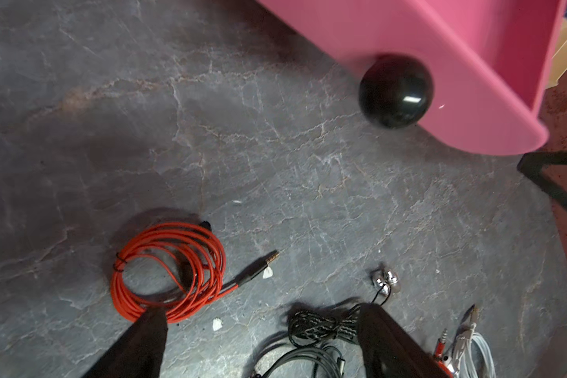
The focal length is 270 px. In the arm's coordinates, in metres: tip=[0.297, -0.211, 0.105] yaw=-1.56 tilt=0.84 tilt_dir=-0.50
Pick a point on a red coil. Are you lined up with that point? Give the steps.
Red coil: at (171, 273)
Spot straight below the gripper: (201, 283)
Offset right in the picture ≈ -0.017 m
Offset up in the picture ≈ 0.006 m
Picture right, in the arm's axes = (cos(yaw), sin(yaw)) = (cos(-1.56), sin(-1.56)) = (0.011, -1.000)
Picture up, in the arm's axes = (-sin(yaw), cos(yaw)) = (1.000, 0.011)
Move = offset right × picture right + offset up × picture up = -0.017 × (0.011, -1.000) + 0.006 × (1.000, 0.011) = (0.006, 0.017) m
New position = tip + move = (0.297, -0.211) + (0.006, 0.017) = (0.303, -0.194) m
Distance to move = √(0.006² + 0.017²) = 0.018 m
Lined up (within 0.02 m)? 0.018 < 0.02, so yes
